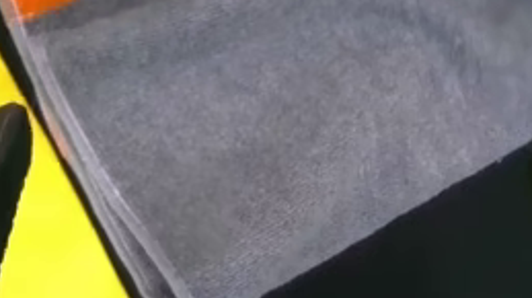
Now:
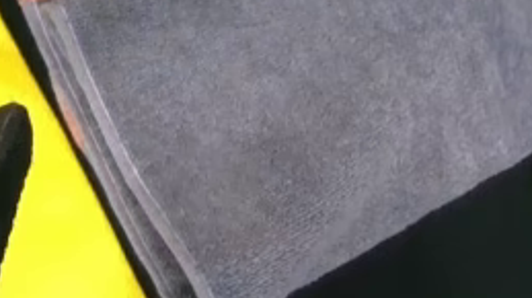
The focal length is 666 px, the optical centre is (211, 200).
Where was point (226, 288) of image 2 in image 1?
[205, 291]
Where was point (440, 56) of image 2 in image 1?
[404, 72]
